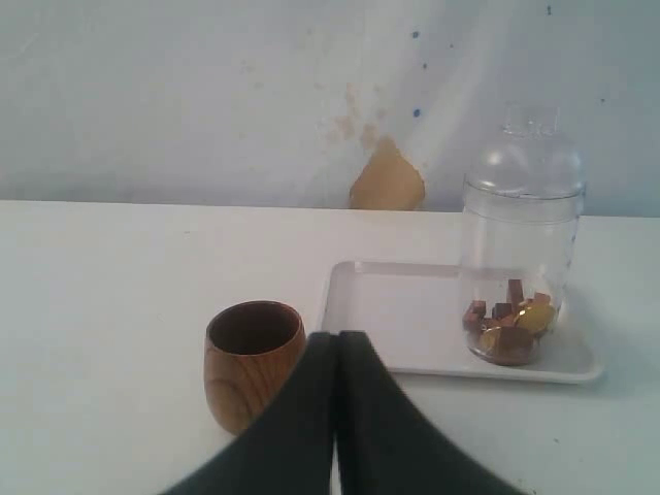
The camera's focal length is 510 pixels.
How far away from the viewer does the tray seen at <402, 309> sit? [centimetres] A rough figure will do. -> 50 cm
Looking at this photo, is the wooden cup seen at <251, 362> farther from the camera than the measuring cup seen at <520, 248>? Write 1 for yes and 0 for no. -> 0
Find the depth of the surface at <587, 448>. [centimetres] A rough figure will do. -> 35 cm
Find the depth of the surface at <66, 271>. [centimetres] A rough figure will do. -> 57 cm
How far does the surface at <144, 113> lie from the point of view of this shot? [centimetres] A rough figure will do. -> 75 cm
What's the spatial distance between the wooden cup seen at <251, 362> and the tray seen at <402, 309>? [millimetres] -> 221 mm
